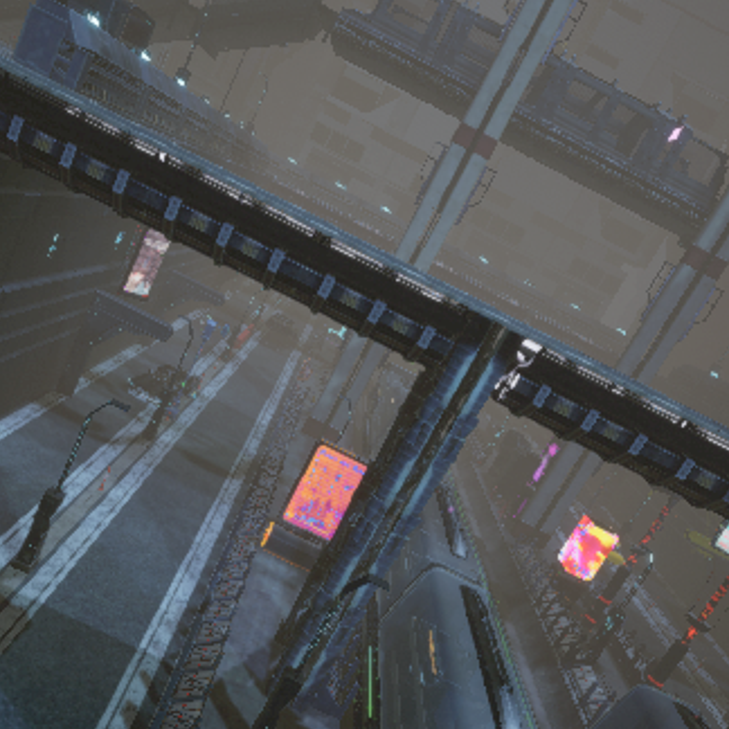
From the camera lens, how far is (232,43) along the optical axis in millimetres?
42738

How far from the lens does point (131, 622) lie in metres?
19.5

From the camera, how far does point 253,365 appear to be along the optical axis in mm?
50874

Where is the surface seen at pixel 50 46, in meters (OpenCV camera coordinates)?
(-9.13, -9.16, 20.70)

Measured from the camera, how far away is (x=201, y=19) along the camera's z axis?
126 feet

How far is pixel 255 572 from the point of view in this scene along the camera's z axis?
82.9 ft

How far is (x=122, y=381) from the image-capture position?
35919mm

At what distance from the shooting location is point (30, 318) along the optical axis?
2437 cm

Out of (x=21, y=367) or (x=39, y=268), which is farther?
(x=21, y=367)

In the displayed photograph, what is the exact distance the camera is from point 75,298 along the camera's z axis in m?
28.0

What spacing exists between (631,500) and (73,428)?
158ft

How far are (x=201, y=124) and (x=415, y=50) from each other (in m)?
12.2

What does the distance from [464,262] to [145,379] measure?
52234mm

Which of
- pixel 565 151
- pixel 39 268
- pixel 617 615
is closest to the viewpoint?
pixel 39 268

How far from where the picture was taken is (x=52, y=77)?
20987 millimetres

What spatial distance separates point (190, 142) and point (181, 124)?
9.15 feet

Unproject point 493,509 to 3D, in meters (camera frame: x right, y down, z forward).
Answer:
(8.25, 9.53, 47.09)

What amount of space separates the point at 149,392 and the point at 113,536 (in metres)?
12.4

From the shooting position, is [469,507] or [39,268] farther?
[469,507]

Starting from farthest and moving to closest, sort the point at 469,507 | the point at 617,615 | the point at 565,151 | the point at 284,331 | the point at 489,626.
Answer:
1. the point at 284,331
2. the point at 469,507
3. the point at 565,151
4. the point at 617,615
5. the point at 489,626

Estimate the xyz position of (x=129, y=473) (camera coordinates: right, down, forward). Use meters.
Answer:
(-9.28, 4.30, 27.44)

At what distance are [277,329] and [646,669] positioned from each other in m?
37.5

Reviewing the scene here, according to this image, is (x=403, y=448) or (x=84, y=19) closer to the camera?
(x=403, y=448)
